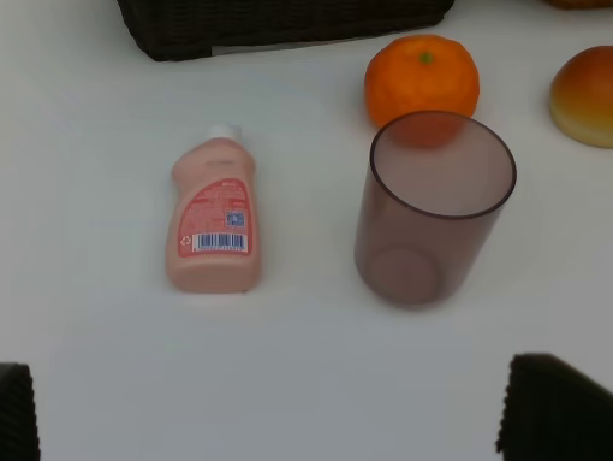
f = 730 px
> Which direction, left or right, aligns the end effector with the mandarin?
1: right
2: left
1: right
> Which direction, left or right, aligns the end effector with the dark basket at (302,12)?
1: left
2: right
2: right
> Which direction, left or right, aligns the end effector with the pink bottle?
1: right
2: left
2: left
